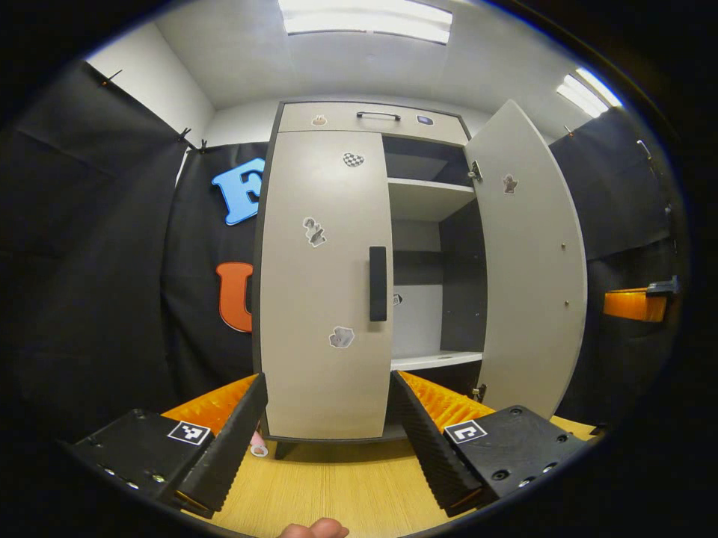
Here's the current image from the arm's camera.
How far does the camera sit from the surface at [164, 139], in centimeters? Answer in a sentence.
The distance from the camera to the surface at [164, 139] is 59.3 cm.
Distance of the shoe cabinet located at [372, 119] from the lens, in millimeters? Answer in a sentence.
From the viewpoint of this photo, the shoe cabinet located at [372, 119] is 497 mm away.
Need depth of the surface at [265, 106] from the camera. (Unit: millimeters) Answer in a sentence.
The camera is separated from the surface at [265, 106] by 1373 mm.
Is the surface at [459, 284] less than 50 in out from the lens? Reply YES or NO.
YES
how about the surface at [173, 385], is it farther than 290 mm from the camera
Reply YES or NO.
YES
